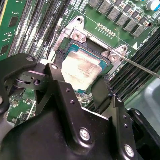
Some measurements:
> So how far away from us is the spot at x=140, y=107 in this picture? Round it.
It's 18 centimetres away.
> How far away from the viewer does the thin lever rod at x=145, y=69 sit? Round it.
The depth is 12 centimetres.
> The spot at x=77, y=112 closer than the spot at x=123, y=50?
Yes.
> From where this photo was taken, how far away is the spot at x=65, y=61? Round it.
14 centimetres from the camera.
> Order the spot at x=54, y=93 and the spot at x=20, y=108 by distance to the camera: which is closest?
Going with the spot at x=54, y=93.
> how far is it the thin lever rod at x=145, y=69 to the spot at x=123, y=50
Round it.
It comes to 4 centimetres.
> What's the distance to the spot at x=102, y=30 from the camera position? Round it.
Close to 13 centimetres.
